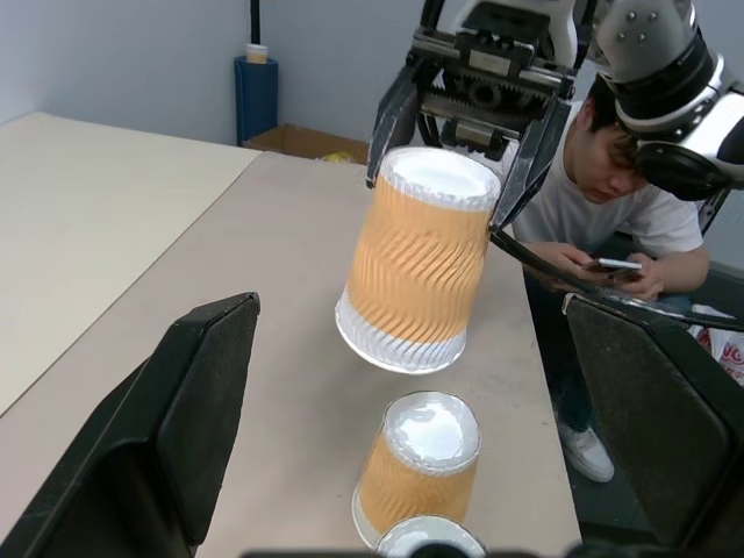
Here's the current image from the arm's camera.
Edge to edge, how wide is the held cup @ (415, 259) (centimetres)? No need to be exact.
The held cup @ (415, 259): about 6 cm.
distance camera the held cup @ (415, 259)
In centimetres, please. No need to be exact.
Roughly 20 cm.
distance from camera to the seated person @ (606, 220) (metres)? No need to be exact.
Looks like 0.95 m.
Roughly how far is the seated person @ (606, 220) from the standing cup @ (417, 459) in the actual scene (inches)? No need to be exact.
About 35 in.
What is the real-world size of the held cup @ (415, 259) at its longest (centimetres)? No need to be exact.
It's 11 cm long.
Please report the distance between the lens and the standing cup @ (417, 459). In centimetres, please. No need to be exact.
22 cm from the camera.
